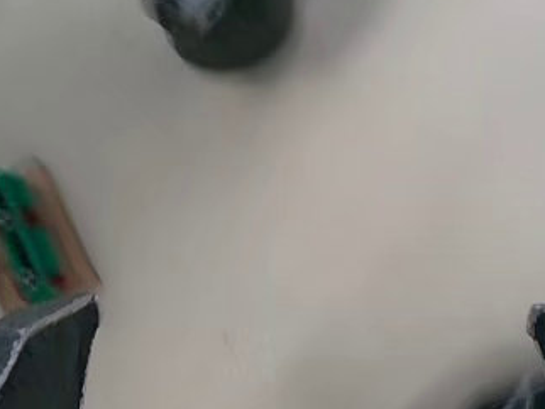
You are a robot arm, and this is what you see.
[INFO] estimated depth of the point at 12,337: 2.9 in
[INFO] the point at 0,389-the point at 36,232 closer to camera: the point at 0,389
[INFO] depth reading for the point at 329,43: 8.9 in
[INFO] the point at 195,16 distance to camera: 6.9 in
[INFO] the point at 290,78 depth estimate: 8.7 in
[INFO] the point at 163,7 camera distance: 7.2 in
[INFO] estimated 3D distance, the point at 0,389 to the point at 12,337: 0.3 in
